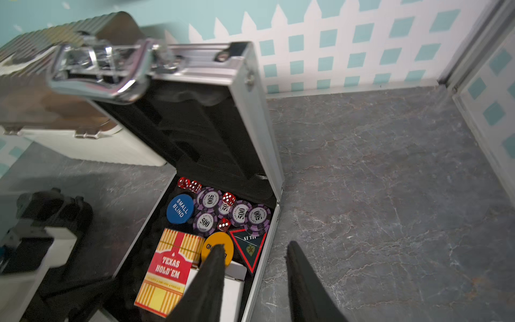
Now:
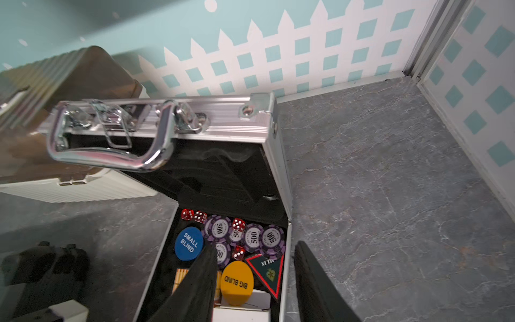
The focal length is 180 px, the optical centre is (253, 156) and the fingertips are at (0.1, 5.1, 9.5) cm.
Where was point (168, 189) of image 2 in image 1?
[167, 154]
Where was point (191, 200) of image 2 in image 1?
[188, 168]
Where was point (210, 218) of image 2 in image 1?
[204, 189]
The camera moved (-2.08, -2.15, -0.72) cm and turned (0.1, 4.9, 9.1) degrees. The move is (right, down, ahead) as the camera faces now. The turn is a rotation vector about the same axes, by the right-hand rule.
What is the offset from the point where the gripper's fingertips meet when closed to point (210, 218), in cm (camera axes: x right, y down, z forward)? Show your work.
Same point in image 1: (204, 189)
Lens distortion: small, but non-square pixels can throw off triangulation
Depth by eye: about 30.4 cm
Right of the camera: about -7.1 cm
Down from the camera: about 9.7 cm
From the fingertips = (right, down, depth) - fingertips = (-7.1, 9.7, 30.4) - (0.1, 5.1, 9.5) = (-7.2, 4.6, 20.9) cm
Between the fingers? no
